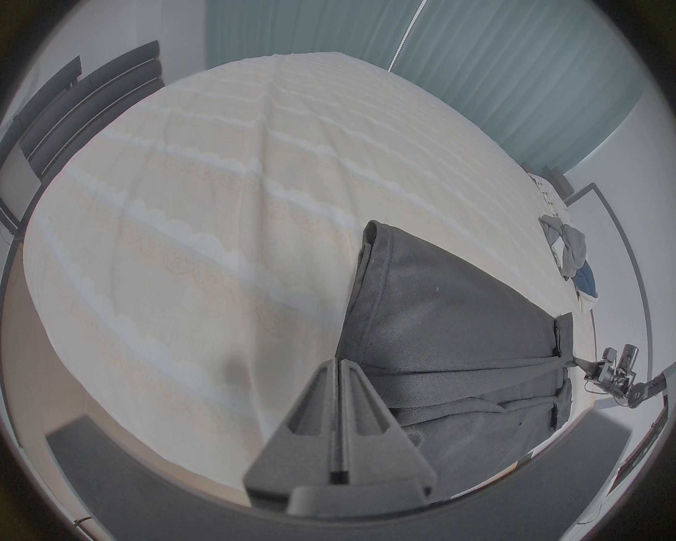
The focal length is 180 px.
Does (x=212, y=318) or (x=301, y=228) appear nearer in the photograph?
(x=212, y=318)

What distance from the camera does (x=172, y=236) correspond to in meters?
0.10

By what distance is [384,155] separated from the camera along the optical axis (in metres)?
0.21

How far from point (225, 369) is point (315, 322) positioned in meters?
0.06

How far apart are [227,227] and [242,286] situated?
0.05 metres

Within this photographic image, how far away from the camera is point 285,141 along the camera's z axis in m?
0.17

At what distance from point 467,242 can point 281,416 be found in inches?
10.05

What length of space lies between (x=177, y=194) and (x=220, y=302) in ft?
0.33

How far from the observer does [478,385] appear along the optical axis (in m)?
0.13

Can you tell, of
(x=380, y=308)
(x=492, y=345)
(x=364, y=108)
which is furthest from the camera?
(x=364, y=108)

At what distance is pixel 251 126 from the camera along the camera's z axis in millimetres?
165

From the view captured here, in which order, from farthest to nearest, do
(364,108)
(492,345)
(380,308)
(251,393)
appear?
(364,108) > (492,345) > (380,308) > (251,393)

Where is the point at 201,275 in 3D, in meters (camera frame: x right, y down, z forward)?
(-0.087, 0.003, 0.101)

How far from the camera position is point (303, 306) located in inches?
4.54

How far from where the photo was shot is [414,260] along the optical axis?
13.8cm

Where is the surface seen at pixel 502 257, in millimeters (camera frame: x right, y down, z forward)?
(249, -21, 214)

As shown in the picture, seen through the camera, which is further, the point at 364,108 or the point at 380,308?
the point at 364,108

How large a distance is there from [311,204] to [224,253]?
0.255 feet

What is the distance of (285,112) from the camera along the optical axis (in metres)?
0.20

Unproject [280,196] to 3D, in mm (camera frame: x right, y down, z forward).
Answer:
(-46, -62, 140)

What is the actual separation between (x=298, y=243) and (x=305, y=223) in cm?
1.9

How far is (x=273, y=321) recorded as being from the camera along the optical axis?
10.6 centimetres
